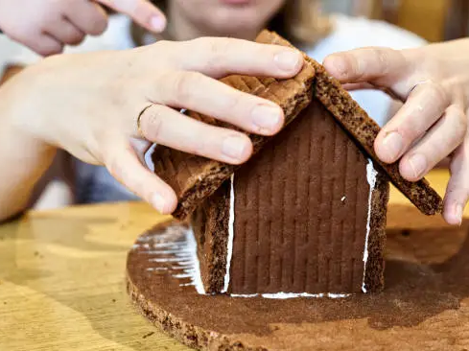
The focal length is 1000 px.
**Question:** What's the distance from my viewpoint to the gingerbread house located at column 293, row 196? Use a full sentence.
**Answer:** The estimated depth of the gingerbread house located at column 293, row 196 from the camera is 574 mm.

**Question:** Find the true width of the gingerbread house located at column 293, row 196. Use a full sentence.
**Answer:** Side to side, the width of the gingerbread house located at column 293, row 196 is about 125 mm.

